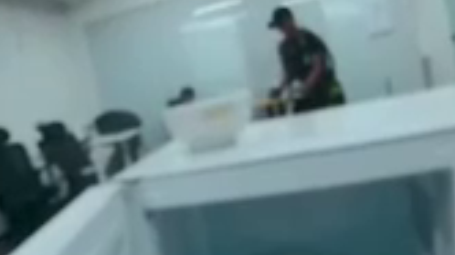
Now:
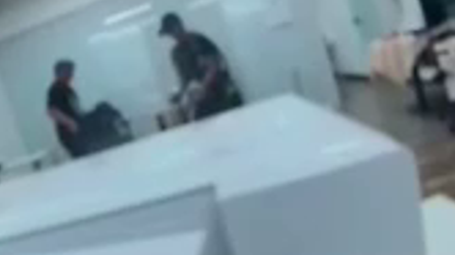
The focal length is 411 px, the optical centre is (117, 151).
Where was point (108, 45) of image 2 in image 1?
[200, 35]
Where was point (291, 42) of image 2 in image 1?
[388, 51]
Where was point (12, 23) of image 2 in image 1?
[109, 4]
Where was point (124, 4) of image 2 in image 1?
out of view
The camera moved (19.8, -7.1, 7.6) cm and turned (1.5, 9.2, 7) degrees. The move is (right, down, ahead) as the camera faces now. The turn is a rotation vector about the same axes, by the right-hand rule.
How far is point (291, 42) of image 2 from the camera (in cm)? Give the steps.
Match in image 1: (388, 51)
Lens distortion: too large to triangulate
Depth: about 484.2 cm
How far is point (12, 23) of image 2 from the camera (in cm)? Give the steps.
Match in image 1: (109, 4)
Lens distortion: too large to triangulate
Depth: about 566.0 cm
